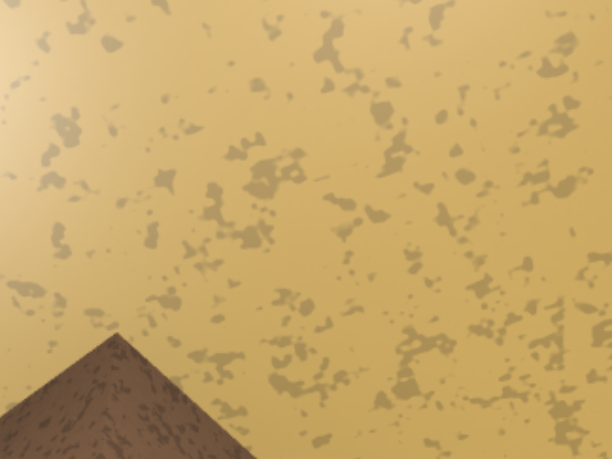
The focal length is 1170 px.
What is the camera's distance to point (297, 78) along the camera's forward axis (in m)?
0.132

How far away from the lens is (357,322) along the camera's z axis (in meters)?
0.150

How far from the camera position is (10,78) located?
130mm

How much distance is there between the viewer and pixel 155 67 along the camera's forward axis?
13.0 centimetres
